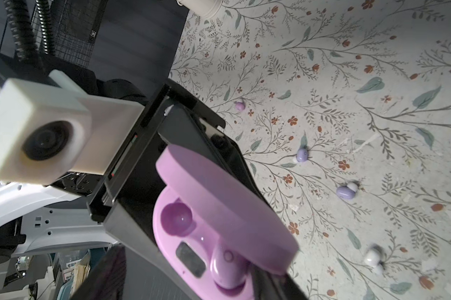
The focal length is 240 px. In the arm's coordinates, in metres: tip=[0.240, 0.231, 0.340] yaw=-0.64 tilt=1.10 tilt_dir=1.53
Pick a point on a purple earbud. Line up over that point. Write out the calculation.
Purple earbud: pixel (228, 265)
Going straight down, the gripper lands at: (194, 260)
Offset right in the picture ≈ 0.016 m
Offset up in the picture ≈ -0.001 m
Picture right, in the arm's axes = (cos(yaw), sin(yaw)) = (cos(-0.64), sin(-0.64)) = (0.802, -0.597)
Picture up, in the arm's axes = (-sin(yaw), cos(yaw)) = (0.597, 0.802)
Move = offset right · picture right + offset up · picture up = 0.016 · (0.802, -0.597) + (-0.001) · (0.597, 0.802) = (0.012, -0.010) m
Target = tip + move = (0.240, 0.231) + (0.012, -0.010) = (0.252, 0.221) m
Length of the move = √(0.012² + (-0.010)²) = 0.016 m
Lined up already (within 0.02 m)? 0.016 < 0.02, so yes
